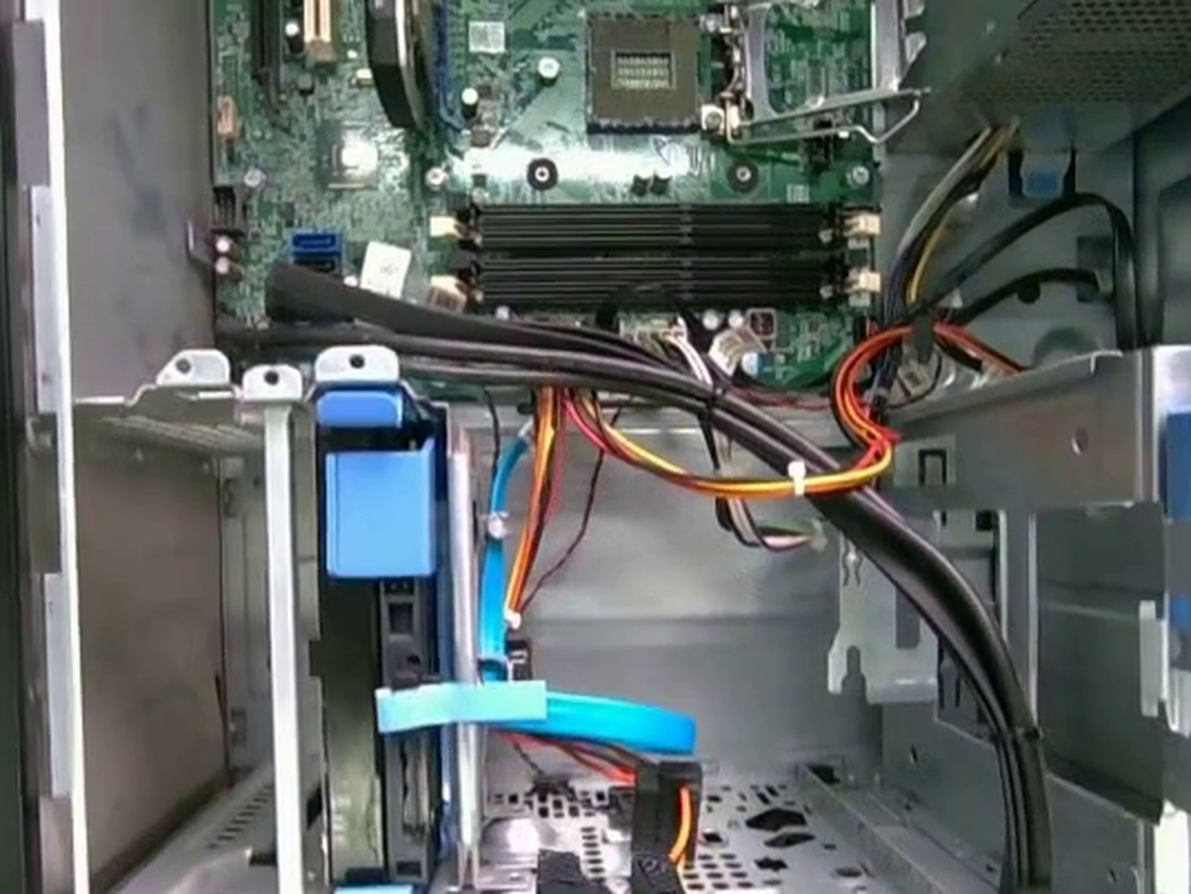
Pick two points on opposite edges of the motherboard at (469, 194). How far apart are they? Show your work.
True size ≈ 24.1 cm
Opposite edges: (216, 194), (874, 194)
Apparent size = 874 - 216 = 658 px
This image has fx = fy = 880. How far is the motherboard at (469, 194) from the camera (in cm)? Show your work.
Distance from the camera = focal length × true size / apparent size = 880 × 24.1 / 658 = 32.2 cm
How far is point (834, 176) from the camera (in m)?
0.326
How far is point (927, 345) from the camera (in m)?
0.285
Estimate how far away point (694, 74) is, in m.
0.321
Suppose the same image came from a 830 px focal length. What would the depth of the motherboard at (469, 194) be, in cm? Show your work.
Distance from the camera = focal length × true size / apparent size = 830 × 24.1 / 658 = 30.4 cm
